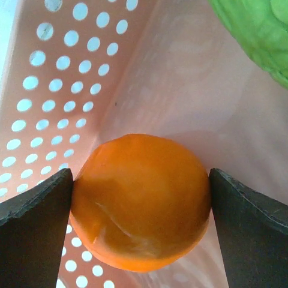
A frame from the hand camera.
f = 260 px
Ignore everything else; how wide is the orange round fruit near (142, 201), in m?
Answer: Maybe 0.069 meters.
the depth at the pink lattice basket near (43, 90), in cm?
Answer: That's 15.1 centimeters.
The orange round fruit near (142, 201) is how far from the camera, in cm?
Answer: Around 11.4 centimeters.
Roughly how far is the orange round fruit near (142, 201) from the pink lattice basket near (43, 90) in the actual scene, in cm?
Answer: My estimate is 9.0 centimeters.
